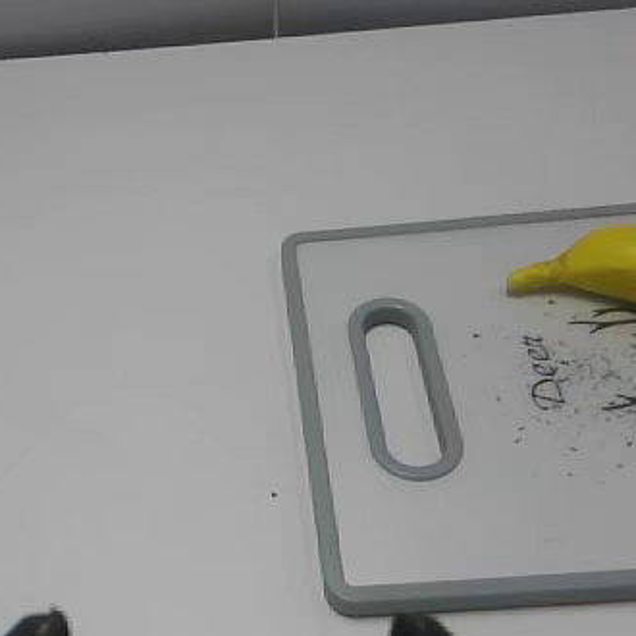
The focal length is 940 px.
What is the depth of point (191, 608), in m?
0.380
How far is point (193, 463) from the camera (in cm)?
42.6
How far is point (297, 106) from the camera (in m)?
0.594
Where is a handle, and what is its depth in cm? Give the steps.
Location: (399, 313)
Opposite edges: (361, 399), (446, 378)
Apparent span = √((446 − 361)² + (399 − 378)²) = 88 px
Real span ≈ 4.1 cm
Distance = focal length × real span / apparent span = 940 × 4.1 / 88 = 43.8 cm
